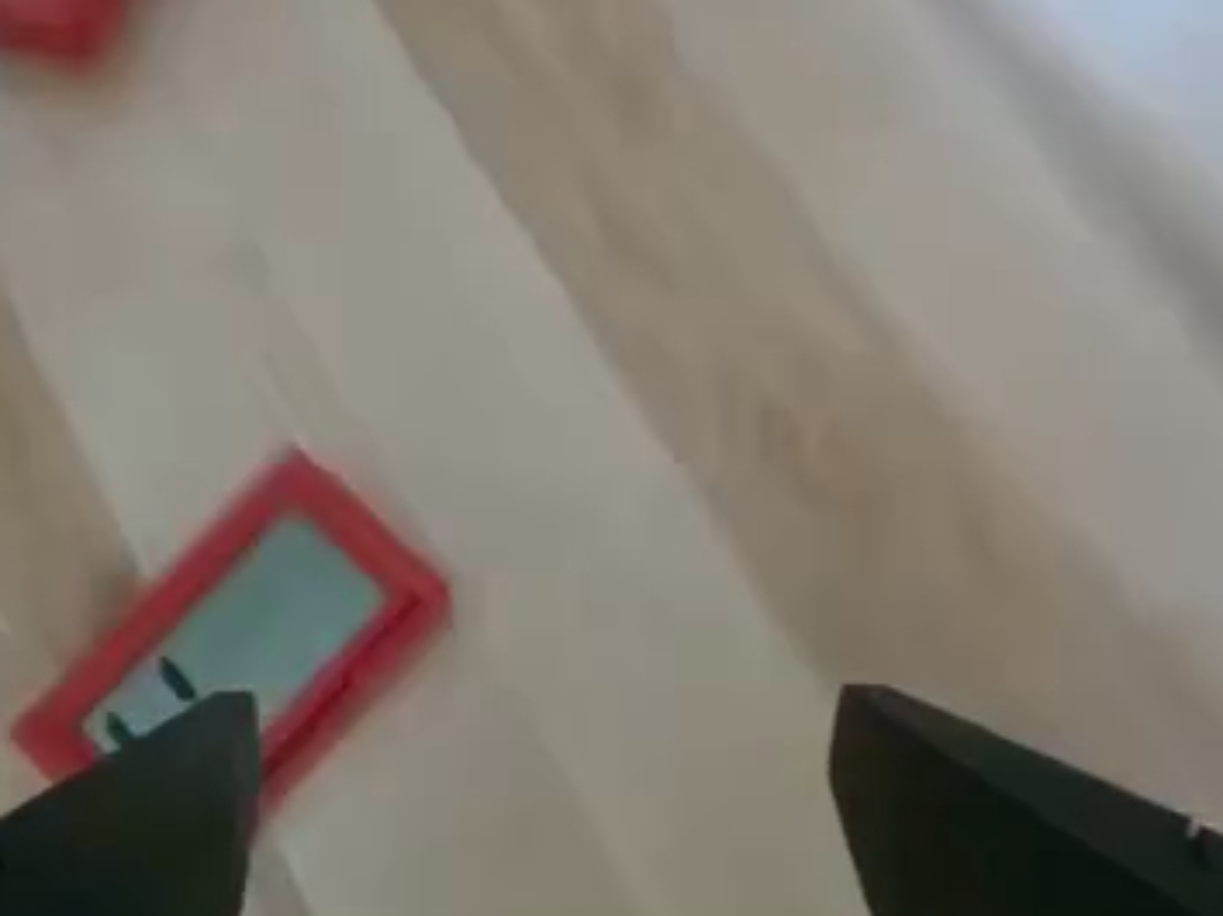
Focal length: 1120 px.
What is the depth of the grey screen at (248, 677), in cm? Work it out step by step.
True size ≈ 2.3 cm
Opposite edges: (187, 615), (282, 711)
Size in the image = √((282 - 187)² + (711 - 615)²) = 135 px
Depth = focal length · true size / size in the image = 1120 · 2.3 / 135 = 19.1 cm
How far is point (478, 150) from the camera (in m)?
0.213
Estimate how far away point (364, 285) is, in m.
0.207
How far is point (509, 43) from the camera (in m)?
0.219
